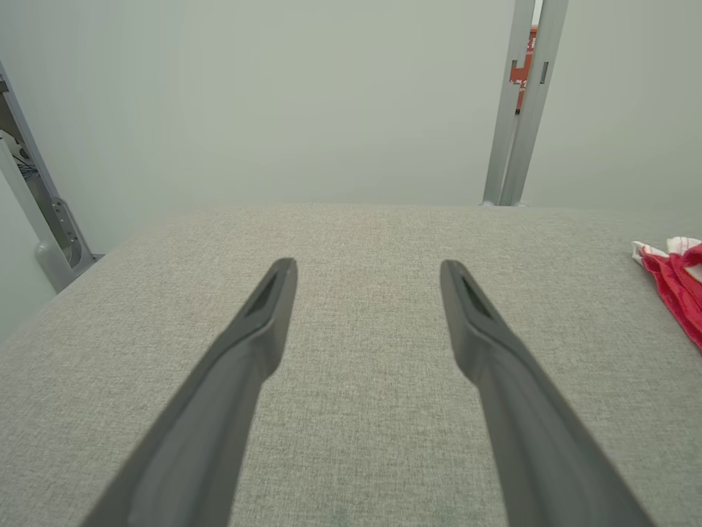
Is the surface at (x=370, y=24) nearer to the camera than the surface at (x=570, y=383), or the other way round?
=> surface at (x=570, y=383)
How far does the camera sit from the surface at (x=38, y=213) (centimeters)? No need to be exact. Digits only.
=> 63
Looking at this photo, what's the depth of the surface at (x=504, y=176) (centimeters)? No need to be exact. Digits only.
=> 70
Estimate, in the real 3D scene, the distance from the surface at (x=427, y=73) to the surface at (x=504, y=176). Measure in centimeters. No need to be exact. Digits only.
=> 25
What is the depth value of the surface at (x=216, y=184) (centimeters)? No need to be exact. Digits only.
=> 77
